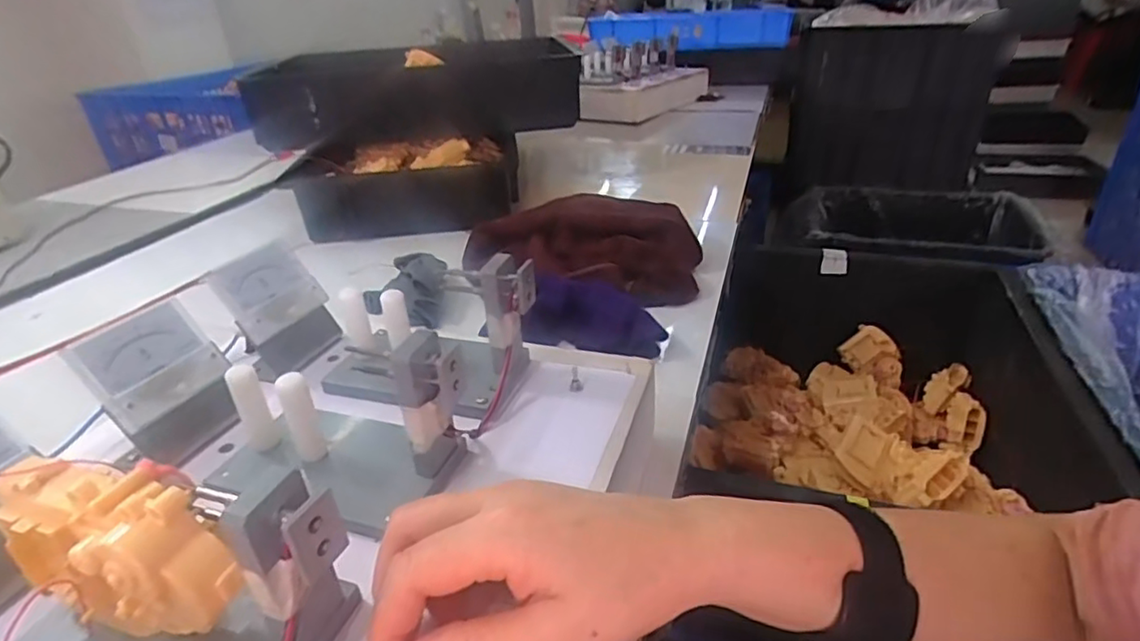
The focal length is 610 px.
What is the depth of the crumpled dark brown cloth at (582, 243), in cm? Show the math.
Opposite edges: (471, 231), (702, 260)
True span ≈ 27.2 cm
Span in the image = √((702 - 471)² + (260 - 231)²) = 233 px
Depth = focal length · true span / span in the image = 610 · 27.2 / 233 = 71.2 cm
